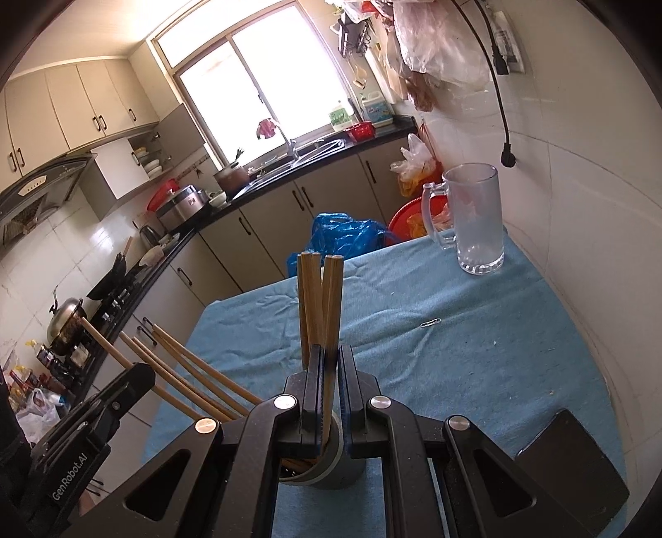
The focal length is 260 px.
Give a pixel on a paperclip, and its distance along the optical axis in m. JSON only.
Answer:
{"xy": [430, 322], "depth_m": 0.317}

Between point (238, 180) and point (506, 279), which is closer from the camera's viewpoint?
point (506, 279)

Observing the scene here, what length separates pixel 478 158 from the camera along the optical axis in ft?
1.876

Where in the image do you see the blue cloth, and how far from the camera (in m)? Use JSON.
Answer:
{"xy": [455, 352], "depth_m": 0.269}

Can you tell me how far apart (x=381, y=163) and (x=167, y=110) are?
1747mm

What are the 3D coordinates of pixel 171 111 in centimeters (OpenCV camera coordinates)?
(-123.0, -138.8, 137.9)

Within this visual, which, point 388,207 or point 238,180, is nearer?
point 388,207

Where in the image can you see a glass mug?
(476, 219)

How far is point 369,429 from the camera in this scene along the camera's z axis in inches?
2.79

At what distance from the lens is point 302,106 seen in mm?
1511

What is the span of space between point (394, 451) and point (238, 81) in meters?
2.171

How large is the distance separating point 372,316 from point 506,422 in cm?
24.1

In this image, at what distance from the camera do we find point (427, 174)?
3.155 feet

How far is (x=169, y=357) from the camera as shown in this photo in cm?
103.5

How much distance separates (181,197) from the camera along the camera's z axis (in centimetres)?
135.5

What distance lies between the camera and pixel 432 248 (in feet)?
1.410

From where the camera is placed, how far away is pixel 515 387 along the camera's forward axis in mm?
199

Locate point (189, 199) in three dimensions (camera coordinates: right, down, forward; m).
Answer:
(-0.882, -0.554, 1.402)

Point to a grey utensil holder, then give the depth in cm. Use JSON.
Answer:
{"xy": [346, 470], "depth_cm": 18.3}

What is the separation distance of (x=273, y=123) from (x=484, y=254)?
154.3cm

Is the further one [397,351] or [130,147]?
[130,147]
